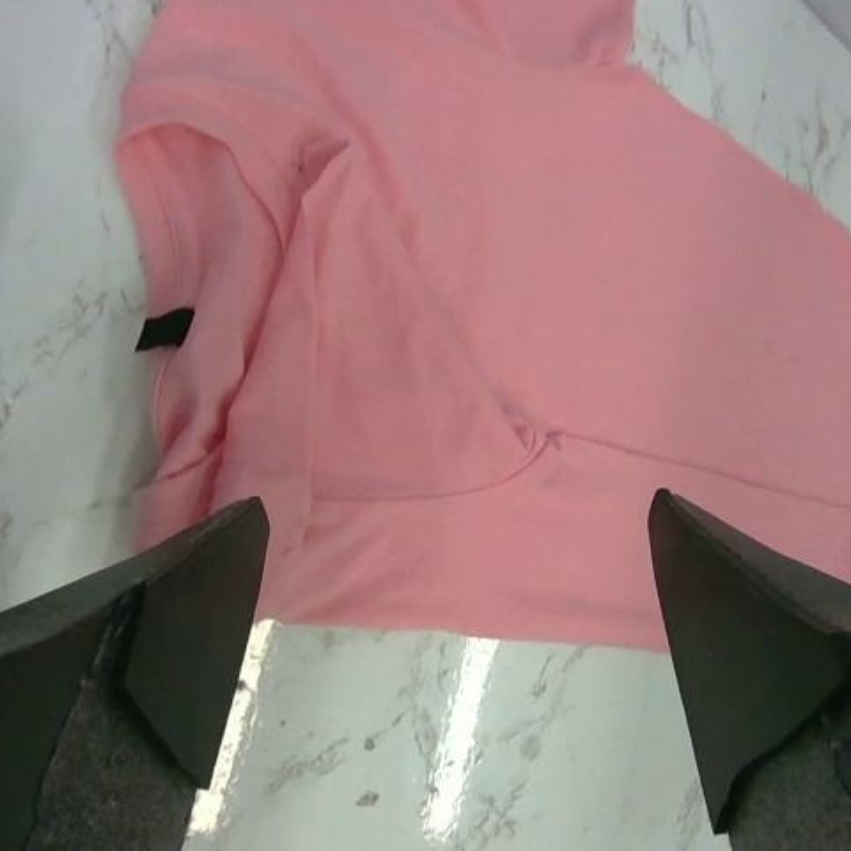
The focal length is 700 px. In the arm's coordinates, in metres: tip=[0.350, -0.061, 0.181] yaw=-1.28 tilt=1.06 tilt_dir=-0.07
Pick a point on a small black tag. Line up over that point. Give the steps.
Small black tag: pixel (165, 328)
Spot straight below the gripper: (250, 499)
Offset right in the picture ≈ -0.036 m
Offset up in the picture ≈ 0.068 m
Picture right, in the arm's axes = (cos(yaw), sin(yaw)) = (cos(-1.28), sin(-1.28)) = (0.287, -0.958)
Picture up, in the arm's axes = (-sin(yaw), cos(yaw)) = (0.958, 0.287)
Move = offset right × picture right + offset up × picture up = -0.036 × (0.287, -0.958) + 0.068 × (0.958, 0.287) = (0.055, 0.054) m
Target = tip + move = (0.350, -0.061) + (0.055, 0.054) = (0.405, -0.007) m
Distance to move = √(0.055² + 0.054²) = 0.077 m
Lined up before the move (within 0.02 m)? 0.077 ≥ 0.02, so no
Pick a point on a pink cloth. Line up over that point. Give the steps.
Pink cloth: pixel (506, 300)
Spot straight below the gripper: (250, 499)
Offset right in the picture ≈ 0.128 m
Offset up in the picture ≈ 0.100 m
Picture right, in the arm's axes = (cos(yaw), sin(yaw)) = (cos(-1.28), sin(-1.28)) = (0.287, -0.958)
Picture up, in the arm's axes = (-sin(yaw), cos(yaw)) = (0.958, 0.287)
Move = offset right × picture right + offset up × picture up = 0.128 × (0.287, -0.958) + 0.100 × (0.958, 0.287) = (0.133, -0.094) m
Target = tip + move = (0.350, -0.061) + (0.133, -0.094) = (0.483, -0.155) m
Distance to move = √(0.133² + (-0.094)²) = 0.163 m
Lined up before the move (within 0.02 m)? 0.163 ≥ 0.02, so no
